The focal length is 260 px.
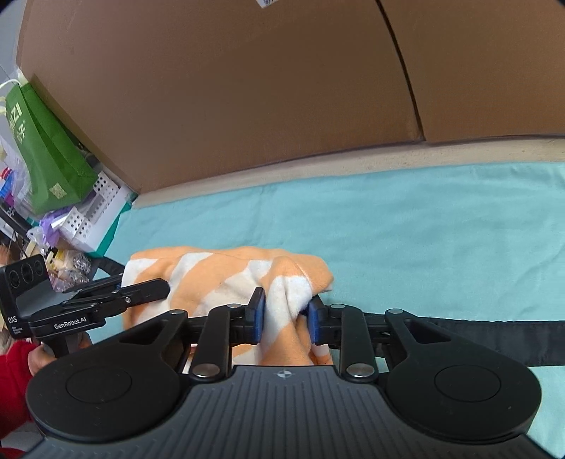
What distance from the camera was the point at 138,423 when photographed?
0.037 metres

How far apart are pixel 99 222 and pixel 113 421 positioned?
714 millimetres

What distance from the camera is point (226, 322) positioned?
0.276 feet

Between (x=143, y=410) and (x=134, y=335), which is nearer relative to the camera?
(x=143, y=410)

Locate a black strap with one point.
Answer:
[494,338]

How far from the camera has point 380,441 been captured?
0.036 meters

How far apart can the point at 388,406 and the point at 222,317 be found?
62mm

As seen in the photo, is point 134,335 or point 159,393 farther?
point 134,335

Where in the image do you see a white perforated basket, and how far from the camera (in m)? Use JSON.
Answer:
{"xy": [92, 211], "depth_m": 0.556}

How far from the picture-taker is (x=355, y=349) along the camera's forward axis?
69mm

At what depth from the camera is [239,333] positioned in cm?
9.3

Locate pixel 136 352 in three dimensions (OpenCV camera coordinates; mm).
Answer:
(-43, 34, 59)

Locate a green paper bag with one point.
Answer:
[46,156]

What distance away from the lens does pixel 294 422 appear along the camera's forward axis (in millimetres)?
42

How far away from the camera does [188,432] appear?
0.124 ft

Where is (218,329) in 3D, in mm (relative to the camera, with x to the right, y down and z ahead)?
(-23, 32, 79)

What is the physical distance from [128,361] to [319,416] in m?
0.051

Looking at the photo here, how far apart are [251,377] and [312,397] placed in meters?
0.016

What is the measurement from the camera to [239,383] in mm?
54
